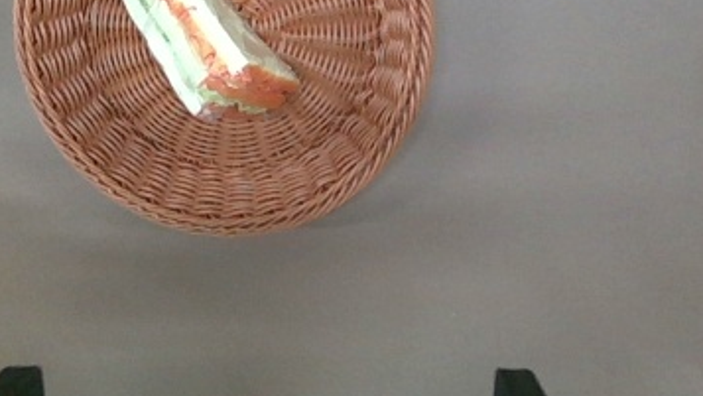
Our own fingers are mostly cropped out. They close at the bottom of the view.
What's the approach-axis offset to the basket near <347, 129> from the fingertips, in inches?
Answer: around 16.5 in
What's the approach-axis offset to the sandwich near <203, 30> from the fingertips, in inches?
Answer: around 13.1 in
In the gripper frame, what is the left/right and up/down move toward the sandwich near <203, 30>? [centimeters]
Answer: 6.7 cm left and 6.5 cm up
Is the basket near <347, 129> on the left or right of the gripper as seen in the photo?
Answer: right
